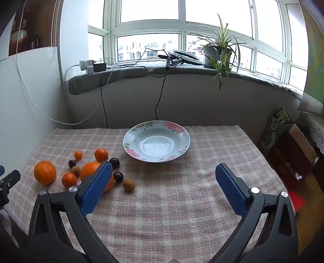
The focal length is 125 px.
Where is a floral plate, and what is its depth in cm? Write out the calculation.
Pixel: (129, 134)
Edge pixels: (122, 141), (190, 141)
Size in the image = 190 − 122 = 68 px
Actual size ≈ 17.8 cm
Depth = focal length × actual size ÷ size in the image = 125 × 17.8 ÷ 68 = 32.7 cm
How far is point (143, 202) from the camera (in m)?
0.21
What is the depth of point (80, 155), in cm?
29.8
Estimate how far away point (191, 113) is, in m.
0.56
